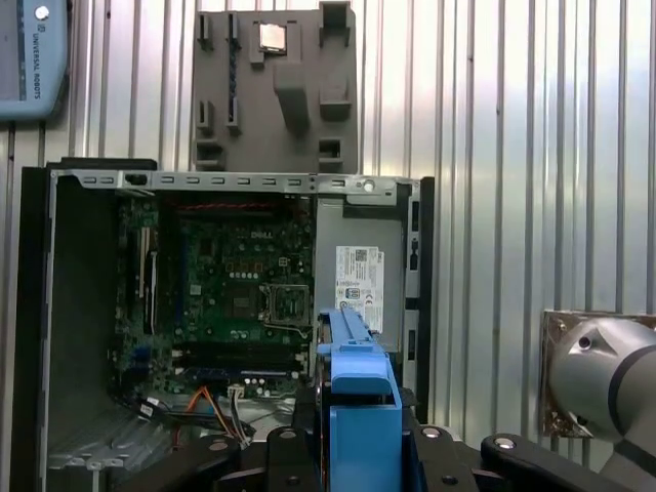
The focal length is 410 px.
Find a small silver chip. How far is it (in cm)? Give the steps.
Pixel: (272, 33)
Endpoints: (272, 25), (272, 52)
Size in pixels = 52 - 25 = 27 px
Actual size ≈ 3.6 cm
Depth = focal length · actual size / size in pixels = 410 · 3.6 / 27 = 54.7 cm
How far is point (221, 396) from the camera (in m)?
0.482
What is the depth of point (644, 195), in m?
0.527
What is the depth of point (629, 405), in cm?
40.2
